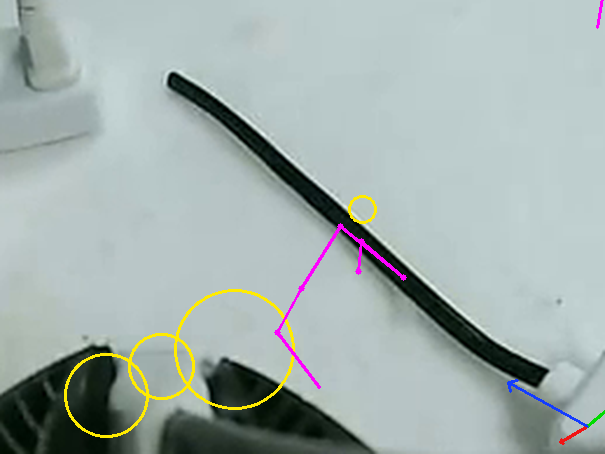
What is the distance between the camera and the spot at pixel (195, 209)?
around 27.5 cm
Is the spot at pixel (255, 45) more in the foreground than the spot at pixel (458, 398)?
no
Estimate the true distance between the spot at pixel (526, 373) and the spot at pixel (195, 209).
around 9.3 cm
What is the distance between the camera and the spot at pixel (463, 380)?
around 24.8 cm
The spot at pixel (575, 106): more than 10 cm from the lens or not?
yes
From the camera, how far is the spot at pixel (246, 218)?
around 27.2 cm
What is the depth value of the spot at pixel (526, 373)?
around 24.2 cm
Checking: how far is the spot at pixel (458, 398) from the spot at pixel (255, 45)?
around 11.5 cm
